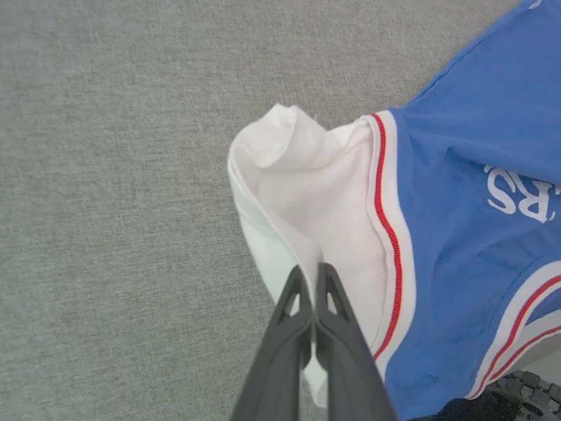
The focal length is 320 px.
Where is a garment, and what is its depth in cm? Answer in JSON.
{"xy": [490, 259], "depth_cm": 19.7}
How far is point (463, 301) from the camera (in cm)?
18.6
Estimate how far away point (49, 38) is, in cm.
13.8
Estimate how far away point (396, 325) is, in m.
0.16
